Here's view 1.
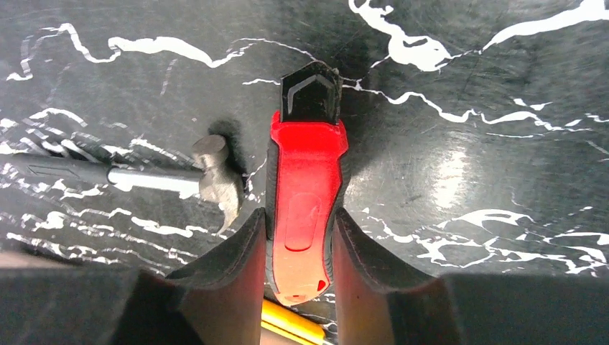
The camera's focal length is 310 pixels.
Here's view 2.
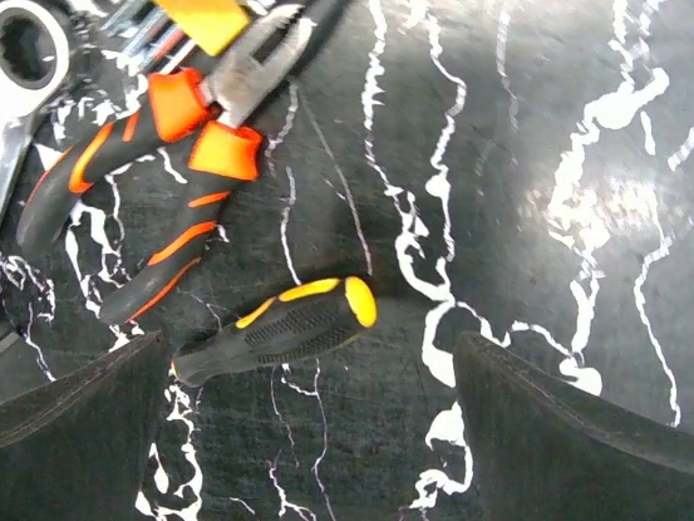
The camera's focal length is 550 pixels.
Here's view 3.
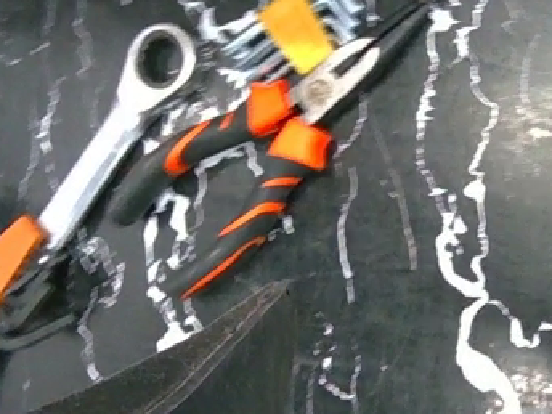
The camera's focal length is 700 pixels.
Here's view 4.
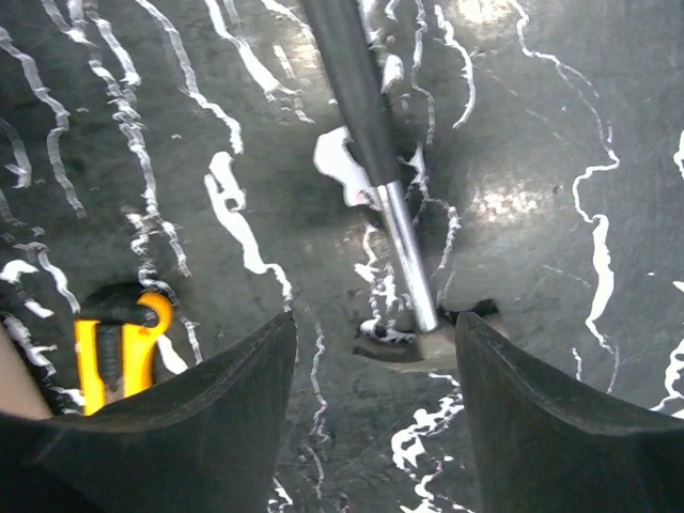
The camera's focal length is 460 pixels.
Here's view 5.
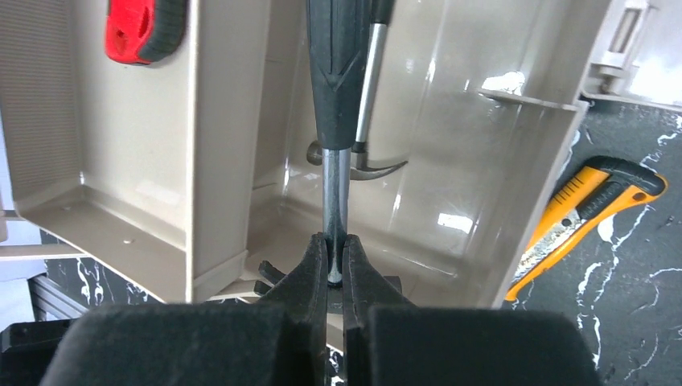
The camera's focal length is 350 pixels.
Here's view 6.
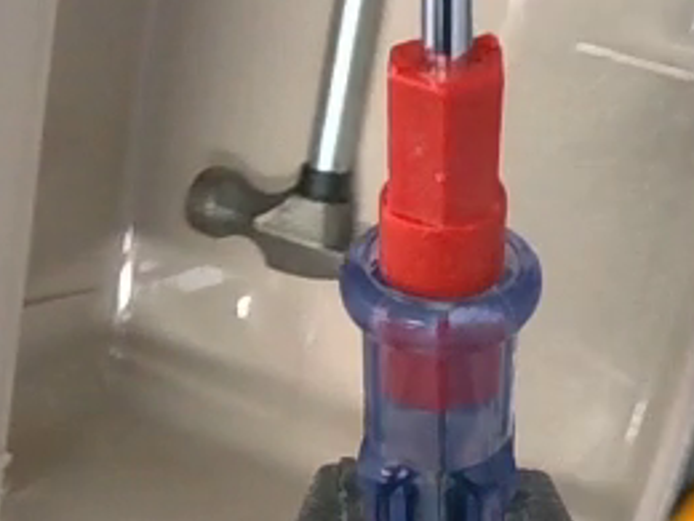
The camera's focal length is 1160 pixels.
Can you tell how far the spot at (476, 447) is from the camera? roughly 5.0 inches
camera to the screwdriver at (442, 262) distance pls roughly 4.5 inches
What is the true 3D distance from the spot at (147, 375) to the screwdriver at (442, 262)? roughly 11.3 inches
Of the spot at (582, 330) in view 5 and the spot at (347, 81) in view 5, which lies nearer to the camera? the spot at (347, 81) in view 5
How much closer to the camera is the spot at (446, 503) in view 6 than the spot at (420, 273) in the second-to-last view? 6.4 inches
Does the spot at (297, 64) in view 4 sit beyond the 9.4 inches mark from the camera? no
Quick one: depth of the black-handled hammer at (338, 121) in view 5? roughly 4.0 inches
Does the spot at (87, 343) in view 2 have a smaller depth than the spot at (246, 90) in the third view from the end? no
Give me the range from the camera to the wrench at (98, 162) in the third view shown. roughly 13.1 inches
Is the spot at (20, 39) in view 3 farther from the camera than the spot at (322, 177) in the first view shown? yes
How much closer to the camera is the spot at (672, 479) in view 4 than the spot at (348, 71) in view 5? 2.0 inches
